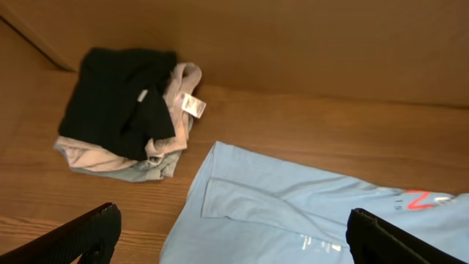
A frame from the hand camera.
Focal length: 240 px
Query: Which way is the light blue T-shirt at (266,212) from the fingertips, left or right, and how far? Measure in centimeters. Round it. Digits only. Positive means right.
Result: 7
Query: Give the along-axis distance from the fingertip plane to the light blue T-shirt at (266,212). Measure in centimeters. Round it. Digits only.
Result: 32
